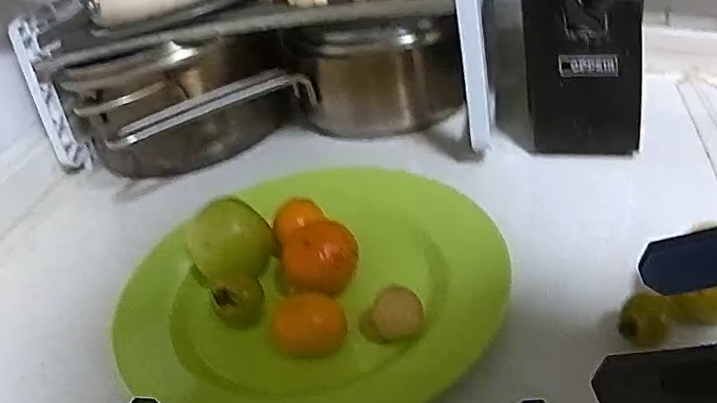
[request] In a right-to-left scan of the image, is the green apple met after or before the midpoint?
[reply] after
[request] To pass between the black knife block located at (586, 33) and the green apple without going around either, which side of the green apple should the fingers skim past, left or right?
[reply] right
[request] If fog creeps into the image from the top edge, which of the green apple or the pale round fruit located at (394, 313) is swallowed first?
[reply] the green apple
